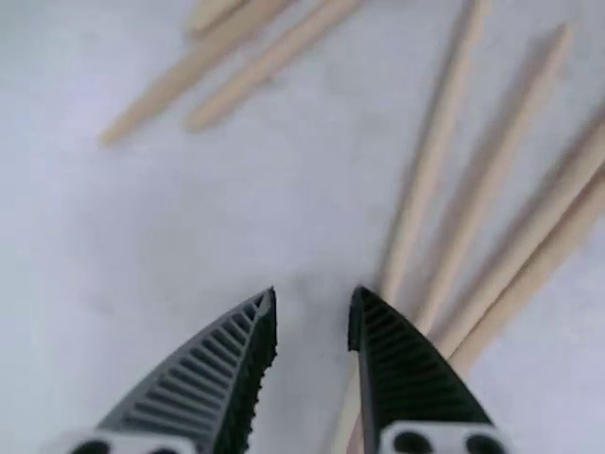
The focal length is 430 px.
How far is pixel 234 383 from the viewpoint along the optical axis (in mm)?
93

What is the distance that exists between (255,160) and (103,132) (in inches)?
2.05

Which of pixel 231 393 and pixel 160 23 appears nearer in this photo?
pixel 231 393

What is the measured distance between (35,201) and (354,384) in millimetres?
128

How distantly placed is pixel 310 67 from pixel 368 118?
0.022 metres

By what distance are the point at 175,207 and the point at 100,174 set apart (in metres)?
0.028

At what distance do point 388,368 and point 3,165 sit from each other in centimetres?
14.7

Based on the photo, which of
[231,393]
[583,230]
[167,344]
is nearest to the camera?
[231,393]

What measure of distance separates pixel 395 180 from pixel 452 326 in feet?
0.157

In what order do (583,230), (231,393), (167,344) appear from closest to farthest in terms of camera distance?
(231,393) < (583,230) < (167,344)

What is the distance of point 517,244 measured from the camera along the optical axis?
119 millimetres

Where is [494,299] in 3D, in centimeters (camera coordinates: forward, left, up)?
(12.4, -5.5, -2.1)

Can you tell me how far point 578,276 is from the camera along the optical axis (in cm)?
11.8

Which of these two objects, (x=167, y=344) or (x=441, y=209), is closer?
(x=441, y=209)

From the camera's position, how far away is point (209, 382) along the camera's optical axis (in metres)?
0.092

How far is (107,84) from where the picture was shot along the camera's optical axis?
0.134 metres

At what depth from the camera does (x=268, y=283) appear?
140mm

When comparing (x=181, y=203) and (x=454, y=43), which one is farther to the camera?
(x=181, y=203)

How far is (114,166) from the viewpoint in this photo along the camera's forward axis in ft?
0.465

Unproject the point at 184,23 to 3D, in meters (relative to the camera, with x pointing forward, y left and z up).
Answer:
(0.124, 0.034, 0.059)

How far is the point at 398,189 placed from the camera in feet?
0.405

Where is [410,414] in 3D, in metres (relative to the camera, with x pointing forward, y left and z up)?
(0.083, -0.021, -0.036)

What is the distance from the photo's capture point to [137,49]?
0.129m
